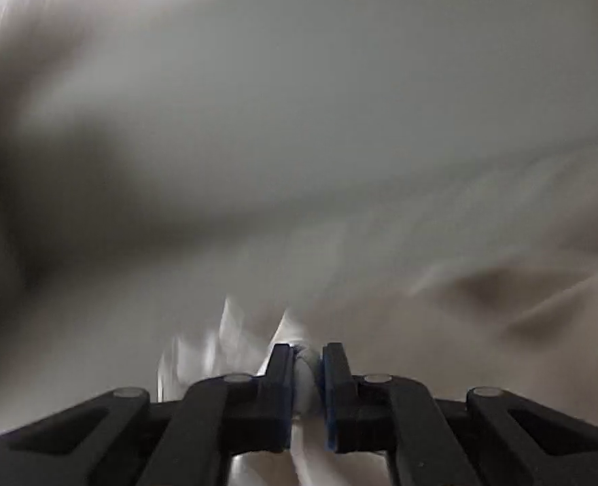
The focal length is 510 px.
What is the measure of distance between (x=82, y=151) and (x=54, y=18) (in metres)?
0.224

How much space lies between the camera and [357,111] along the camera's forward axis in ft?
1.496

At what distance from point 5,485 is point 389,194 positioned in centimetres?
44.3

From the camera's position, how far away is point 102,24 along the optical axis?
61.7cm

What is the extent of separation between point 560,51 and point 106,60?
19.13 inches

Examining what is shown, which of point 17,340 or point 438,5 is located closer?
point 438,5

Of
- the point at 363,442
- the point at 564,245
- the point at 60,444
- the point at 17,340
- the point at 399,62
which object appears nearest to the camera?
the point at 60,444

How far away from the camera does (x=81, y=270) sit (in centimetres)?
66.3

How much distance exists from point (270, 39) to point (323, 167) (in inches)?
5.38

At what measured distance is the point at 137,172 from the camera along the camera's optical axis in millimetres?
574

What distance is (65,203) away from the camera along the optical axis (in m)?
0.639

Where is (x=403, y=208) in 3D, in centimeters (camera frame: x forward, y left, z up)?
(44.7, -9.4, 3.1)

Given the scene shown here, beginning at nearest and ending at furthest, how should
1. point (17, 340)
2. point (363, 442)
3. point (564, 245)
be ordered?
point (363, 442) → point (564, 245) → point (17, 340)

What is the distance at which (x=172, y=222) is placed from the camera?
1.904ft

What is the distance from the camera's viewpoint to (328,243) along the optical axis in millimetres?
459

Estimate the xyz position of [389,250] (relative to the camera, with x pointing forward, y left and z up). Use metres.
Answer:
(0.414, -0.075, -0.006)

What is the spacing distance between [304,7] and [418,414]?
17.09 inches

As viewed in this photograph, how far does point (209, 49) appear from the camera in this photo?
1.591 feet

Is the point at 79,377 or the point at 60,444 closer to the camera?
the point at 60,444

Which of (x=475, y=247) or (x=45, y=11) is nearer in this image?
(x=475, y=247)

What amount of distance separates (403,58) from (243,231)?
0.247 meters

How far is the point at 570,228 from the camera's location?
1.115 ft

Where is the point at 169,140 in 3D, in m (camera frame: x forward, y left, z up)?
(0.542, 0.144, 0.114)
